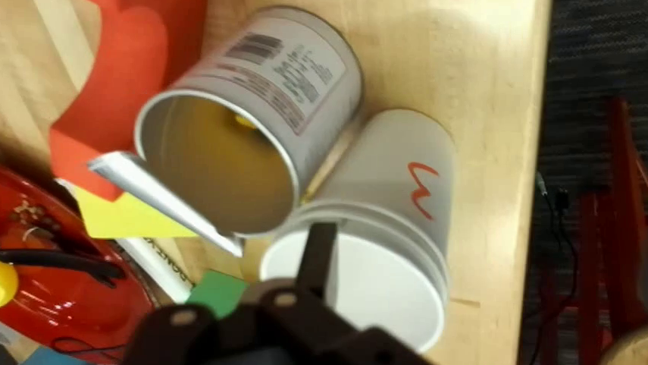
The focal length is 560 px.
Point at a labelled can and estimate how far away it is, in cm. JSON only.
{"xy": [236, 130], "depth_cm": 28.8}
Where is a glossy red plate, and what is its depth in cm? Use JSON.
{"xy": [74, 315], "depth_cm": 53.4}
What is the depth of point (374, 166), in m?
0.24
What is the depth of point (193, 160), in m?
0.26
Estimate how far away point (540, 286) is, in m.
1.75
